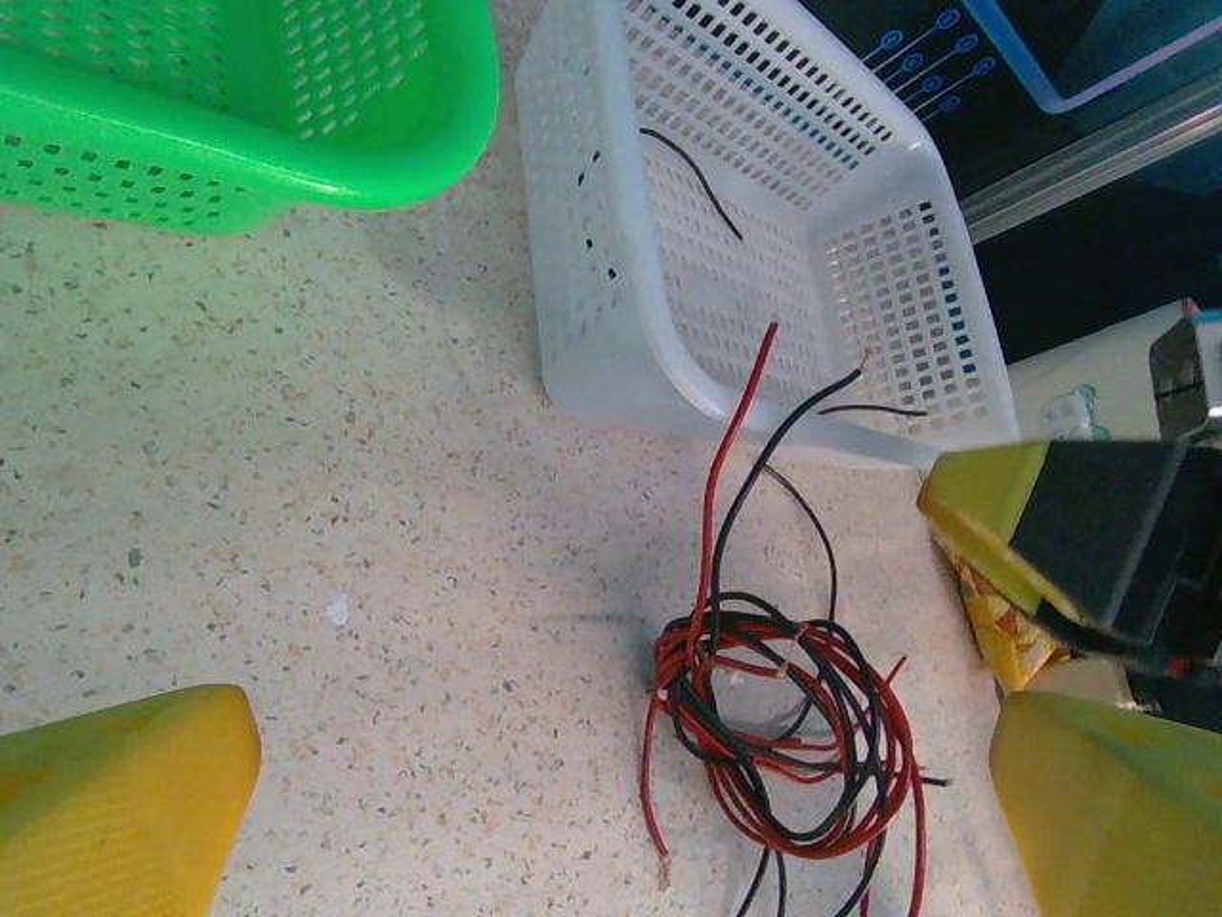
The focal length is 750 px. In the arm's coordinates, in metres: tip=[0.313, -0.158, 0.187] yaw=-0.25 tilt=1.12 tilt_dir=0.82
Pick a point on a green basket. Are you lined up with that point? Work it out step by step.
Green basket: at (289, 155)
Where the gripper would land if lowered vertically: (188, 762)
Gap right in the picture ≈ -0.037 m (measured in the arm's xy plane; from this camera angle, the point appears right of the landing spot)
Gap up in the picture ≈ 0.127 m
Picture right, in the arm's axes = (cos(yaw), sin(yaw)) = (cos(-0.25), sin(-0.25)) = (0.969, -0.247)
Picture up, in the arm's axes = (-sin(yaw), cos(yaw)) = (0.247, 0.969)
Move = gap right × picture right + gap up × picture up = -0.037 × (0.969, -0.247) + 0.127 × (0.247, 0.969) = (-0.004, 0.132) m
New position = tip + move = (0.313, -0.158) + (-0.004, 0.132) = (0.309, -0.026) m
Distance to move = √((-0.004)² + 0.132²) = 0.132 m
Lined up (within 0.02 m)? 0.132 ≥ 0.02, so no
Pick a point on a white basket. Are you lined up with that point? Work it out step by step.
White basket: at (611, 287)
Where the gripper would land if lowered vertically: (188, 762)
Gap right in the picture ≈ 0.075 m
Gap up in the picture ≈ 0.154 m
Picture right, in the arm's axes = (cos(yaw), sin(yaw)) = (cos(-0.25), sin(-0.25)) = (0.969, -0.247)
Picture up, in the arm's axes = (-sin(yaw), cos(yaw)) = (0.247, 0.969)
Move = gap right × picture right + gap up × picture up = 0.075 × (0.969, -0.247) + 0.154 × (0.247, 0.969) = (0.111, 0.131) m
New position = tip + move = (0.313, -0.158) + (0.111, 0.131) = (0.424, -0.027) m
Distance to move = √(0.111² + 0.131²) = 0.172 m
Lined up (within 0.02 m)? 0.172 ≥ 0.02, so no
